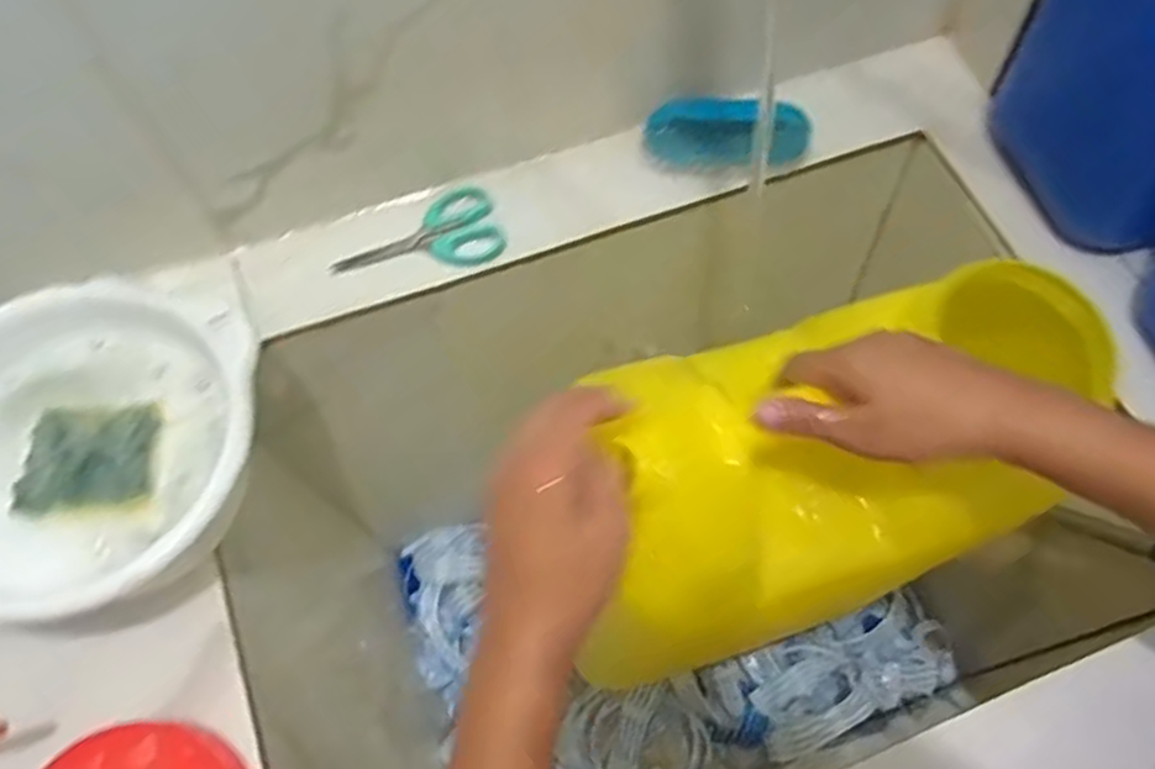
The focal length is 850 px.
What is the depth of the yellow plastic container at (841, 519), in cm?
48.5
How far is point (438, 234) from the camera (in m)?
0.619
